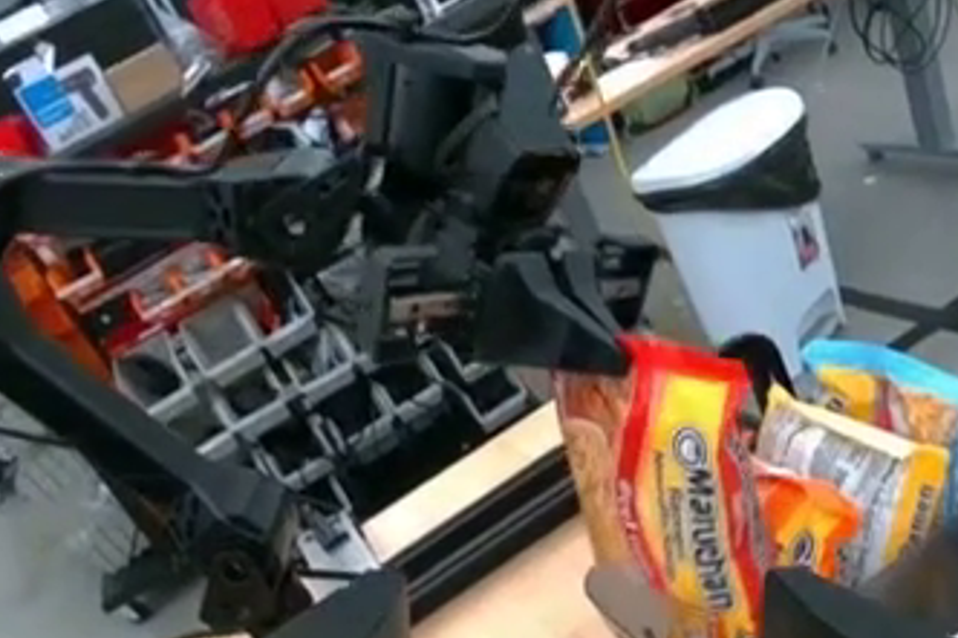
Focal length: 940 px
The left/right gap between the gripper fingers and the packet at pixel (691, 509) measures 8cm to the right.
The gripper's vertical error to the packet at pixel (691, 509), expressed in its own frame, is 13cm down.
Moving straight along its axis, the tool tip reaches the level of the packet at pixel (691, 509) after 30cm.
